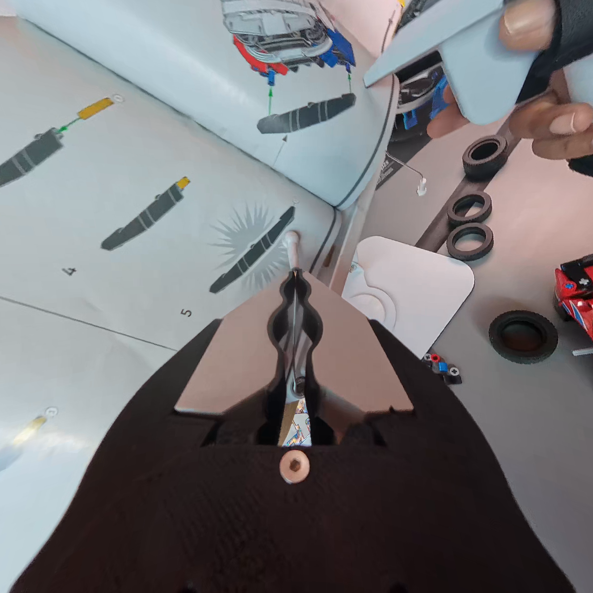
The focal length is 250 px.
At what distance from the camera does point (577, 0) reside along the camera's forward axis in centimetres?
9.7

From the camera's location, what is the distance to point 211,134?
0.462 ft

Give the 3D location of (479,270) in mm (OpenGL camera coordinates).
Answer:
(196, 28, -267)

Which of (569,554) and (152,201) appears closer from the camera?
(152,201)

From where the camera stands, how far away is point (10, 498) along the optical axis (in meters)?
0.107

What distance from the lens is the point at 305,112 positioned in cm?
14.2

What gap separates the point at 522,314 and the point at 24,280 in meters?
0.334

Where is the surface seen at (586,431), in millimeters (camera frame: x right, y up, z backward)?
(211, -98, -181)

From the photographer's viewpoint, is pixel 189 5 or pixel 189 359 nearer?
pixel 189 359

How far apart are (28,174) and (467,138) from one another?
17.77 inches

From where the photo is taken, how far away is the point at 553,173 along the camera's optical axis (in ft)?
0.852

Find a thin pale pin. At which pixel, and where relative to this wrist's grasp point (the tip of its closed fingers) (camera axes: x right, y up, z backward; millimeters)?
(292,248), offset (-2, 15, -1)

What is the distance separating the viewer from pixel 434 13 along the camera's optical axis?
0.120 metres

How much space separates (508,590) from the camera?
37mm

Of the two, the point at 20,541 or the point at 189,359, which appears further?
the point at 20,541

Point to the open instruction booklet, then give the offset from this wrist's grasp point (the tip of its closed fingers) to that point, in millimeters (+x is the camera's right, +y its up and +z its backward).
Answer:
(134,199), offset (-83, 36, 25)

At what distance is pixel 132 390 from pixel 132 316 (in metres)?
0.037

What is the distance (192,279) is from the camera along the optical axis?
0.141 meters

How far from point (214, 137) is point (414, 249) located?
0.268 meters
